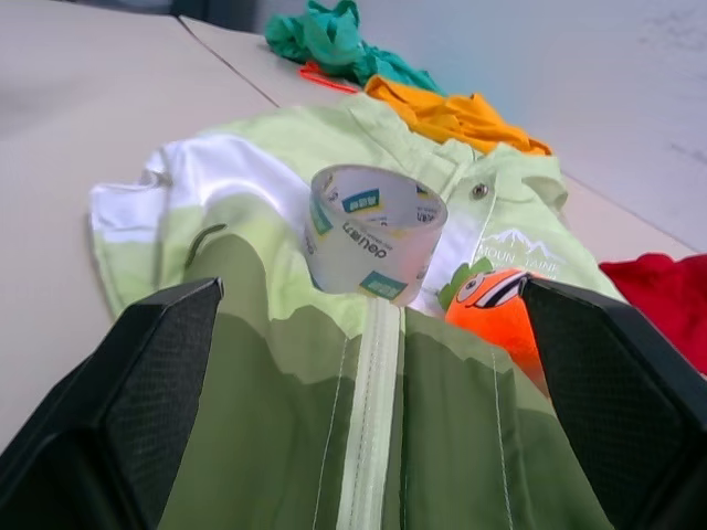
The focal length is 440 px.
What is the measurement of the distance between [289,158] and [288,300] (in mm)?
170

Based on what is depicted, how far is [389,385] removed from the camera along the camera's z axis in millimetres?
145

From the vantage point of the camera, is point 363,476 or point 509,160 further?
point 509,160

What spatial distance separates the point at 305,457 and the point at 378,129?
322 millimetres

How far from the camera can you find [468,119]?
21.70 inches

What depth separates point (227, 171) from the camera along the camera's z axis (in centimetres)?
26.8

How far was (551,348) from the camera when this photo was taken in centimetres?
9.0

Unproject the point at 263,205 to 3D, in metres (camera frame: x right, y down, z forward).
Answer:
(-0.045, -0.031, 0.235)

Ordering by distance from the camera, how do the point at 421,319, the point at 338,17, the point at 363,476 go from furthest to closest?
1. the point at 338,17
2. the point at 421,319
3. the point at 363,476

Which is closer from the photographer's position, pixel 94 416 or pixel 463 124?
pixel 94 416

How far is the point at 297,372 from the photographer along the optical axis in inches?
6.09

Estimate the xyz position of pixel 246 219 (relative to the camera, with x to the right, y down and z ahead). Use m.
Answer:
(-0.049, -0.022, 0.212)

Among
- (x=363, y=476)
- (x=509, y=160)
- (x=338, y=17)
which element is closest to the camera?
(x=363, y=476)

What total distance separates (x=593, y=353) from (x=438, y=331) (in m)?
0.102

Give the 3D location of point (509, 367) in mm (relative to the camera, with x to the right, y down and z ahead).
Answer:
(60, 38, 162)

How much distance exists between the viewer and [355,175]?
269 millimetres

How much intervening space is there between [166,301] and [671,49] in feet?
2.342

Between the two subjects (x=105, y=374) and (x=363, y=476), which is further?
(x=363, y=476)

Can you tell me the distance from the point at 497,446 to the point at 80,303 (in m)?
0.184

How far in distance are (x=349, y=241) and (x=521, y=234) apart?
171 mm

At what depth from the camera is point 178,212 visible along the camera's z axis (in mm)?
235

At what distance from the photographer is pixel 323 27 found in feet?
2.073

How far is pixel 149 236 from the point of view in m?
0.229
